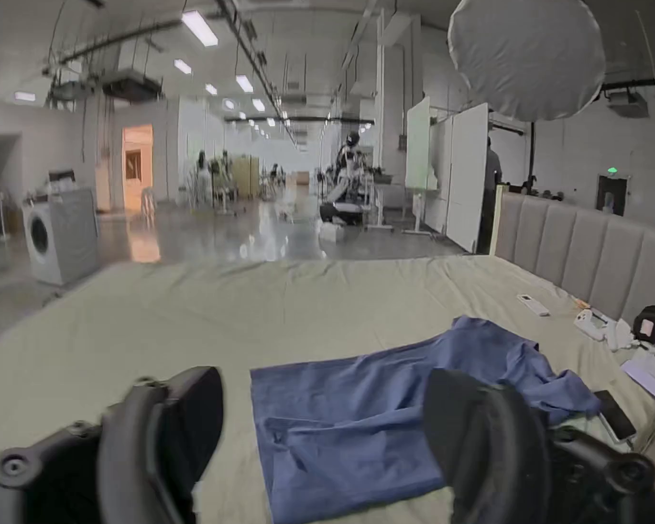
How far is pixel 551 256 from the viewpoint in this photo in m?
0.913

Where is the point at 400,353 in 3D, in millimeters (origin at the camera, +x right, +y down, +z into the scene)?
(177, 221, 621)

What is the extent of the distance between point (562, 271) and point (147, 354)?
146.6 centimetres

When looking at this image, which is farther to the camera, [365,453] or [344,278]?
[344,278]

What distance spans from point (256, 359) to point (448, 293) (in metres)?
0.736

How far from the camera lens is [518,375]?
483 mm

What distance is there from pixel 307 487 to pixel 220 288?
0.881 m

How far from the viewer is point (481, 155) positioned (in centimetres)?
258.3

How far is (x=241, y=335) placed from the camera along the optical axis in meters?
0.710

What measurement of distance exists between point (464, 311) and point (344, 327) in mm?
409

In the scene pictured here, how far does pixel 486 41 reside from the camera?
0.876m

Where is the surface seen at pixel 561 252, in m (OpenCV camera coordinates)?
(0.964, -0.025, 0.851)

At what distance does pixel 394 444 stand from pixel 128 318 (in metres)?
0.872

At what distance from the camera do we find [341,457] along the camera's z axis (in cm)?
34.7

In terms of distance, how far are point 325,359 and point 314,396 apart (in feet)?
0.432

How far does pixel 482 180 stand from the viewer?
263.0 cm

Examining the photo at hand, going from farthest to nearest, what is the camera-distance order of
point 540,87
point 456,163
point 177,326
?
point 456,163, point 540,87, point 177,326

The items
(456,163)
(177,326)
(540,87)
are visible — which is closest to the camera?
(177,326)

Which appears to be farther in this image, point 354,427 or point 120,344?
point 120,344

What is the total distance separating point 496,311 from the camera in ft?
2.625

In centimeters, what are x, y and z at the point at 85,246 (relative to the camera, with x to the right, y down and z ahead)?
(-227.7, -11.4, 189.8)

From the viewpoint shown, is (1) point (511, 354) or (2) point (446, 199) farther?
(2) point (446, 199)

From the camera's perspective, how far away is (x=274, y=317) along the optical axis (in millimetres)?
822
